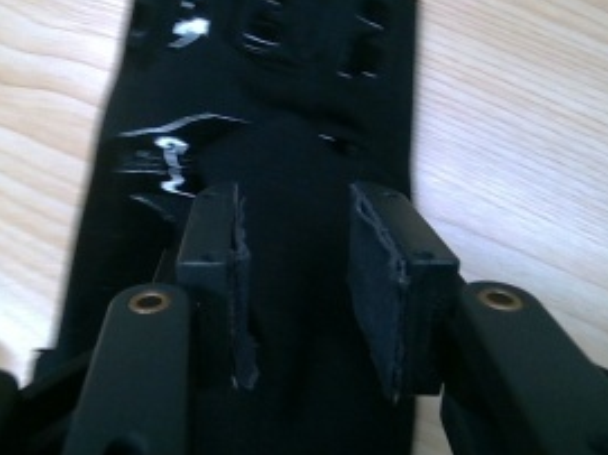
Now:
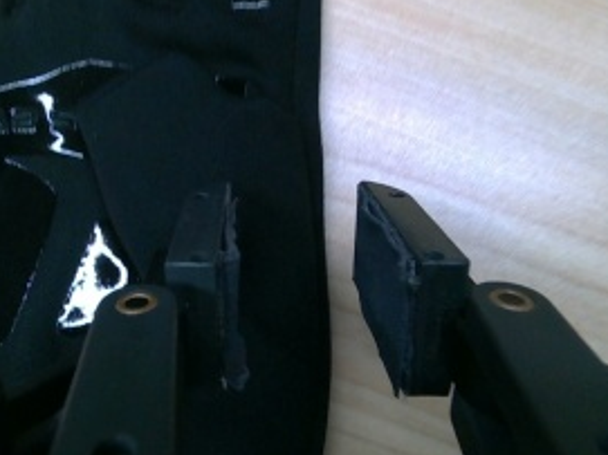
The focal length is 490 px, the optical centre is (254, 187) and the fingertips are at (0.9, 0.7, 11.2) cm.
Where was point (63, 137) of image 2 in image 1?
[184, 179]
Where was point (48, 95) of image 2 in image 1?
[174, 141]
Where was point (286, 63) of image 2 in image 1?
[385, 129]
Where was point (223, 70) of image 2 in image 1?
[332, 132]
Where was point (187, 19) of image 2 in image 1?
[299, 84]
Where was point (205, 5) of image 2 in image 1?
[316, 73]
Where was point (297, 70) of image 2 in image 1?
[394, 136]
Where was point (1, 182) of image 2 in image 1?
[130, 216]
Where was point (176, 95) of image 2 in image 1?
[287, 150]
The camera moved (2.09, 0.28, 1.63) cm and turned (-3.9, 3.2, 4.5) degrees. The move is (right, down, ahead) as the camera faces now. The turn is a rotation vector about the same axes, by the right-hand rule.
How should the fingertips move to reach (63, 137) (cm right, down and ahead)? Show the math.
Same point in image 1: (184, 179)
Lens distortion: small
Without the rotation = (184, 179) rotated by (3.9, -3.2, -4.5) degrees = (154, 152)
Disparity in x = 154 - 63 = 91 px
Pixels from centre = 154 - 254 = -100 px
Depth = (focal length × move right - pixels from centre × move ahead) / disparity = (490 × 2.09 - (-100) × 1.63) / 91 = (1024.1 - (-163)) / 91 = 1187.1 / 91 = 13.0 cm
Right of the camera = (x - centre x) × depth / focal length = (63 - 254) × 13.0 / 490 = -5.1 cm
Down from the camera = (y - centre y) × depth / focal length = (137 - 187) × 13.0 / 490 = -1.3 cm
Offset = (right, down, depth) - fingertips = (-5.1, -1.3, 13.0) - (0.9, 0.7, 11.2) = (-6.0, -2.0, 1.8) cm
Between the fingers? no
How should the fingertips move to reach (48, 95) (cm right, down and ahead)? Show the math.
Same point in image 1: (174, 141)
Lens distortion: small
Without the rotation = (174, 141) rotated by (3.9, -3.2, -4.5) degrees = (140, 114)
Disparity in x = 140 - 48 = 92 px
Pixels from centre = 140 - 254 = -114 px
Depth = (focal length × move right - pixels from centre × move ahead) / disparity = (490 × 2.09 - (-114) × 1.63) / 92 = (1024.1 - (-185.82)) / 92 = 1209.92 / 92 = 13.2 cm
Right of the camera = (x - centre x) × depth / focal length = (48 - 254) × 13.2 / 490 = -5.5 cm
Down from the camera = (y - centre y) × depth / focal length = (95 - 187) × 13.2 / 490 = -2.5 cm
Offset = (right, down, depth) - fingertips = (-5.5, -2.5, 13.2) - (0.9, 0.7, 11.2) = (-6.4, -3.2, 2.0) cm
Between the fingers? no
